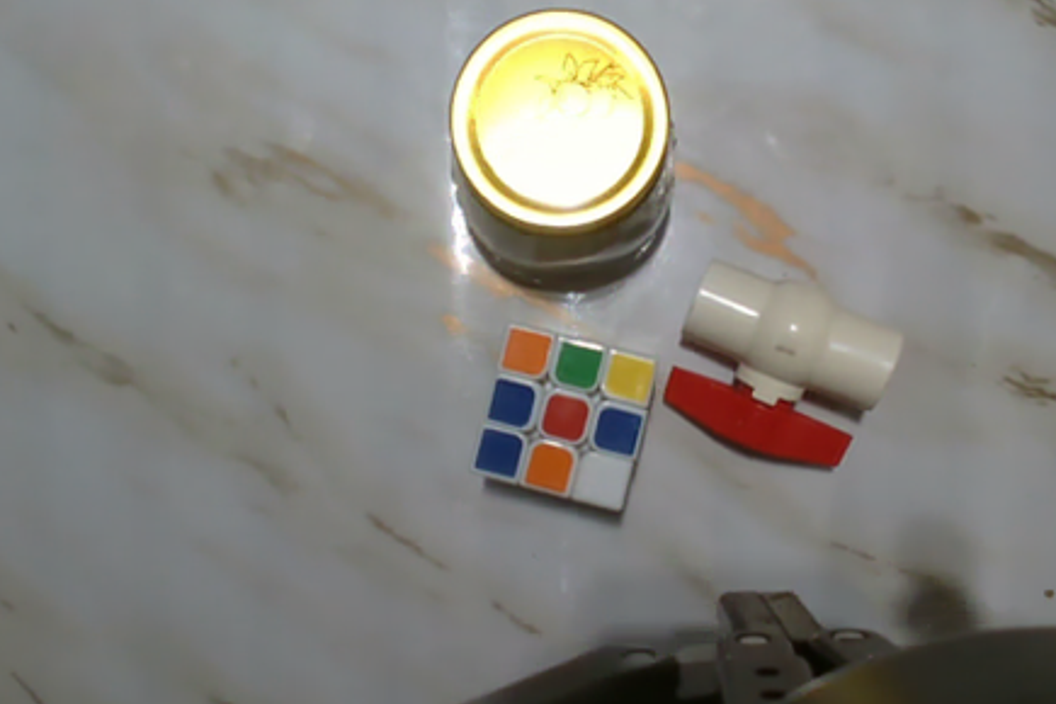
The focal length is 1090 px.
### Can I get the width of the colour cube? A rough figure will do. Tell me briefly.
2 inches wide.

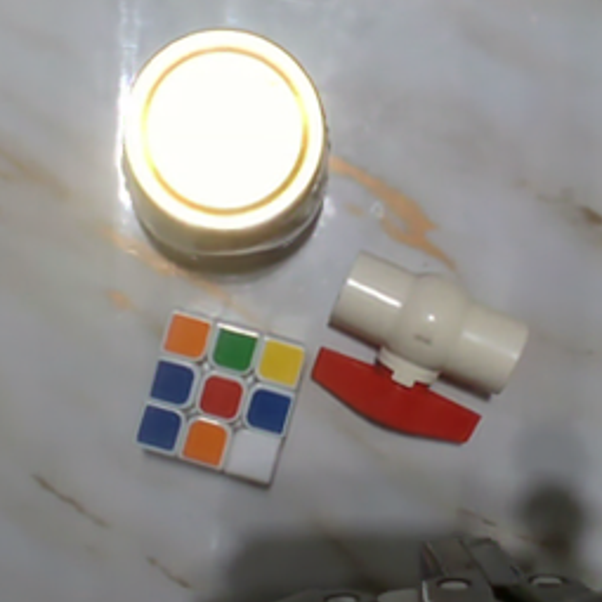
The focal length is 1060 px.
### Can I get the width of the gold-lidded jar? A rough figure will do. Tell me briefly.
3 inches wide.

